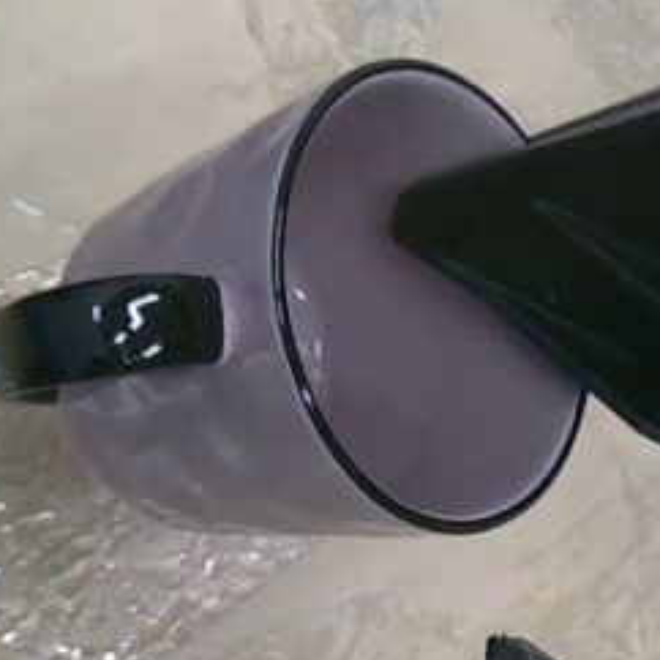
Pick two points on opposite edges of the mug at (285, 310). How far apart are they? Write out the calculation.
Physical size ≈ 7.9 cm
Opposite edges: (200, 158), (410, 531)
Apparent size = √((410 - 200)² + (531 - 158)²) = 428 px
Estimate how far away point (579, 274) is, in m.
0.21
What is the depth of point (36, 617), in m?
0.29
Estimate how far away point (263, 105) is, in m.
0.37
